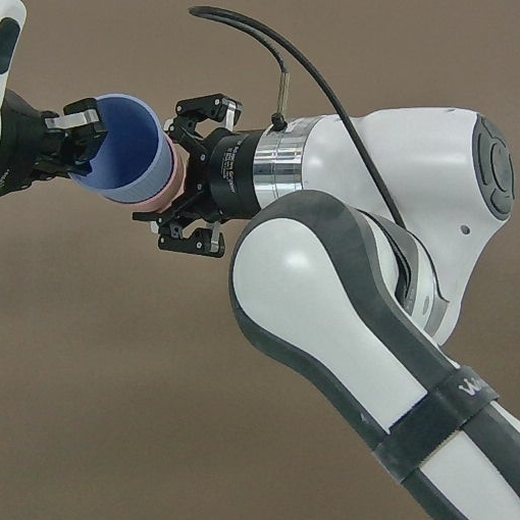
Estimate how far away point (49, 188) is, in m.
0.87
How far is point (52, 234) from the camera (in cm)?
85.6
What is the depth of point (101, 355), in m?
0.84
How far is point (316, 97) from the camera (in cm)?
87.8
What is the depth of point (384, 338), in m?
0.36
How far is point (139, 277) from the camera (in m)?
0.85
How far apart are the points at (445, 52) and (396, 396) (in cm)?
63.3
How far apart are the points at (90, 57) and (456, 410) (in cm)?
70.5
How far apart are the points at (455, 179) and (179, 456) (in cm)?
54.7
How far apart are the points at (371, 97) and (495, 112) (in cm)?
15.6
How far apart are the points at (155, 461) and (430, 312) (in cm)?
50.3
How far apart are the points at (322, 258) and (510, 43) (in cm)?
62.7
